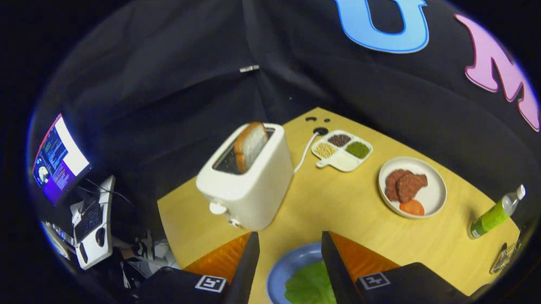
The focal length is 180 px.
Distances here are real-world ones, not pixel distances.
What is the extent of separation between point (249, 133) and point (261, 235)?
25.5 cm

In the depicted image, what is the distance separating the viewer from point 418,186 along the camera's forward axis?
1.064 ft

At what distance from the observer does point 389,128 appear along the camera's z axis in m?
0.545

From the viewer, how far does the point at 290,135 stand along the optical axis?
0.651 meters

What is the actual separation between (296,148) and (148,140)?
742 mm

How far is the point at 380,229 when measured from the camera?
0.972ft

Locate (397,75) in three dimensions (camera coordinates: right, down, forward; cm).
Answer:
(37.6, -28.8, 39.8)

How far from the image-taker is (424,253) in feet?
0.671

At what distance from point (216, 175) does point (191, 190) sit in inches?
10.81

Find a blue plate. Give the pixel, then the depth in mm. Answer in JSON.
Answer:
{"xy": [282, 273], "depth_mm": 262}

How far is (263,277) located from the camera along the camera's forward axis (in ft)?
0.897

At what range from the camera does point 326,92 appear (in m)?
0.724

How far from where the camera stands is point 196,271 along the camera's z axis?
0.246 ft

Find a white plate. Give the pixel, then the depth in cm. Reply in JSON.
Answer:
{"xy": [431, 197], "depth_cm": 29.9}

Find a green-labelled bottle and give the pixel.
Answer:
(494,213)

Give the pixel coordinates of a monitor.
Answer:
(60,160)

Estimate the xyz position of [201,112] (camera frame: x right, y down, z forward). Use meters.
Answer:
(-0.361, -0.239, 0.867)

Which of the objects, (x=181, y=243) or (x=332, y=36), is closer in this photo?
(x=181, y=243)

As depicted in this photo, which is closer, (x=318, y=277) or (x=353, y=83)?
(x=318, y=277)

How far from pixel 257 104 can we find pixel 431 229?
103.4 cm

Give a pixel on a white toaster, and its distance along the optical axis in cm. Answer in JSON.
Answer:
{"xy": [248, 181], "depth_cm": 28.9}

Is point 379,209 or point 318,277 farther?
point 379,209
